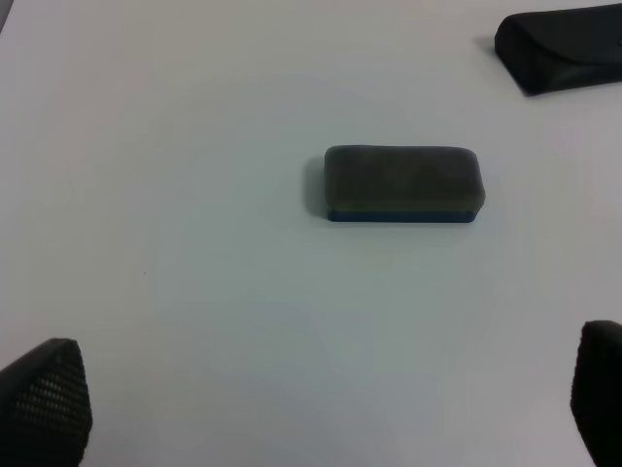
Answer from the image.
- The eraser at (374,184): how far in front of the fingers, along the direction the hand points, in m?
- 0.29 meters
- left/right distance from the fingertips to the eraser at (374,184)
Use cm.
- 4 centimeters to the right
